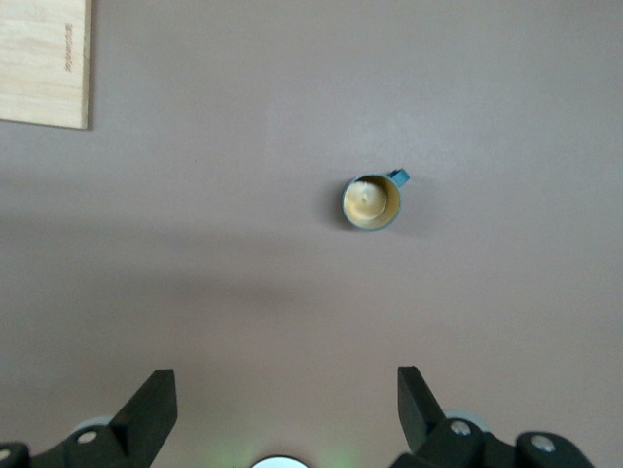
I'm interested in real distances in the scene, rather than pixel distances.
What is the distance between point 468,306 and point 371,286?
16.9 centimetres

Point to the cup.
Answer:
(371, 204)

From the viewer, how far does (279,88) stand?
59.9 cm

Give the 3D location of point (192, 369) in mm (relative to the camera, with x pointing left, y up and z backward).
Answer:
(219, -240, -674)

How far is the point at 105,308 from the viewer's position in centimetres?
66.5

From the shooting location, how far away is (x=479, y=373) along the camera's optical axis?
0.653 meters

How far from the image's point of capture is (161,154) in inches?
24.51

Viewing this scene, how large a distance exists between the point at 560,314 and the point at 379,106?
46.2 cm

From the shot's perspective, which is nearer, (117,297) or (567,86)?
(567,86)

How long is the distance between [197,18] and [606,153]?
0.682m

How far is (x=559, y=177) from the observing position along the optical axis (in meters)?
0.599

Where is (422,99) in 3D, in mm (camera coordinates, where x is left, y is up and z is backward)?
(-172, 214, -592)

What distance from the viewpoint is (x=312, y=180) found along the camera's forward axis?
2.027 ft

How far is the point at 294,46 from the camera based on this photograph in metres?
0.589

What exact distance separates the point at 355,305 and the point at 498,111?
0.388m

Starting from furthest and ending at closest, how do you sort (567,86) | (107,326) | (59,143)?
(107,326) > (59,143) > (567,86)

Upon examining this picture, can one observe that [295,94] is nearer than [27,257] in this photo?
Yes

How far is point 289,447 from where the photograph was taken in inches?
27.09
